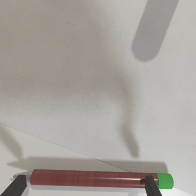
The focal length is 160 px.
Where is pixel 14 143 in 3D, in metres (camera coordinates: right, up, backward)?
(-0.070, -0.038, -0.142)

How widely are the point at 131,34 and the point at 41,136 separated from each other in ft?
0.361

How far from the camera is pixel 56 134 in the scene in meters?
0.139

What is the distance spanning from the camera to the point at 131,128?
0.134m

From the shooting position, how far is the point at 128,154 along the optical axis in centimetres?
13.9

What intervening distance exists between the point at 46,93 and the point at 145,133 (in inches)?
3.47

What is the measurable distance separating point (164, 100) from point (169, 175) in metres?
0.065

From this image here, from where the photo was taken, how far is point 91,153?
0.141 metres

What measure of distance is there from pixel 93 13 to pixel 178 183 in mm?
161

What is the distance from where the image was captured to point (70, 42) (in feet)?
0.404

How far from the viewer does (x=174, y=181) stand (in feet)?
0.467

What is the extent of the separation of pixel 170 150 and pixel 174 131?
0.018m

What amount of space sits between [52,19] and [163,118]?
115 mm

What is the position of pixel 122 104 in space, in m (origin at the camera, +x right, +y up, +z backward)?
(0.020, -0.006, -0.131)

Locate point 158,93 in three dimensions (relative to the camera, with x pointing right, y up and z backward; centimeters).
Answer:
(4.9, 0.3, -12.7)

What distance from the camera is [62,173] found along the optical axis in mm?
136

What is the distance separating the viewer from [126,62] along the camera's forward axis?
4.88 inches

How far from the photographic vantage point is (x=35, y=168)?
14.6 centimetres
